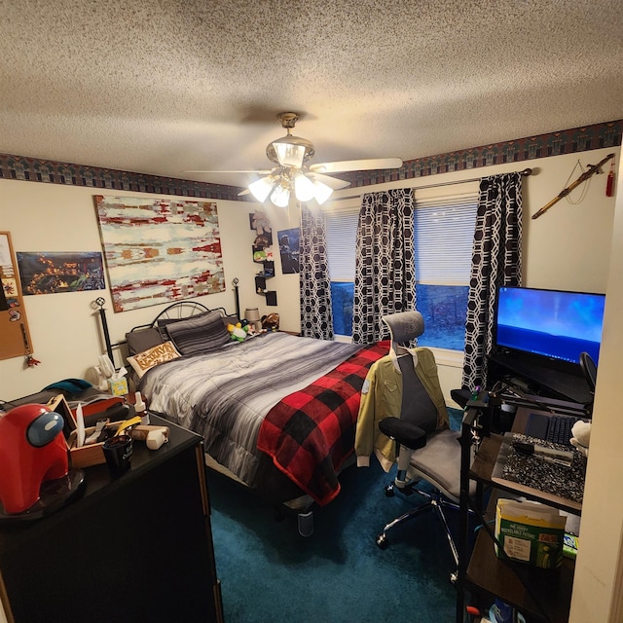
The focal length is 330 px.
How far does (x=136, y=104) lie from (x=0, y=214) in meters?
1.72

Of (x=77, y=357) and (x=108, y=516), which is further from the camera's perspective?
(x=77, y=357)

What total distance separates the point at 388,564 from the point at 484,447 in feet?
3.73

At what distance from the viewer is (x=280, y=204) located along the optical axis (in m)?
2.53

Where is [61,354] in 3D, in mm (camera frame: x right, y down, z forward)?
(-2264, 393, 3037)

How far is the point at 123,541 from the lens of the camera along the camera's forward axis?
106cm

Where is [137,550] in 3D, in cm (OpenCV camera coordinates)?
(-57, 79, 110)

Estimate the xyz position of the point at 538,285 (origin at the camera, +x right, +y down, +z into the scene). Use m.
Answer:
(2.03, -0.23, 2.99)

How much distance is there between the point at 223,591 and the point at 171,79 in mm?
2608

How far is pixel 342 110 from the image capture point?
2094 millimetres

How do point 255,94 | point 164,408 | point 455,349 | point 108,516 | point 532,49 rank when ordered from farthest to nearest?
point 455,349 > point 164,408 > point 255,94 > point 532,49 > point 108,516

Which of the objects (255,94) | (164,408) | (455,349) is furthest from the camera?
(455,349)

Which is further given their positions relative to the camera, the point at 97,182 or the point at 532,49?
the point at 97,182

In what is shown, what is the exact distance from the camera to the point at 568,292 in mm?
2404

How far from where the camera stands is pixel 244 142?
262 cm

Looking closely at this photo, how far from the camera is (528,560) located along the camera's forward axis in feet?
3.50

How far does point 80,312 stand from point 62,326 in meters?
0.19

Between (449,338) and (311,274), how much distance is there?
71.0 inches

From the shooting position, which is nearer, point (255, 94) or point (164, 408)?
point (255, 94)

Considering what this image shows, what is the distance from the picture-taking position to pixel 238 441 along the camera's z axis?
2.19 meters

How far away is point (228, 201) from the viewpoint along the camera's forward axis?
434 centimetres

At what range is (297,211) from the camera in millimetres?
4367

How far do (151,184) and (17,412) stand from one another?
3.32m
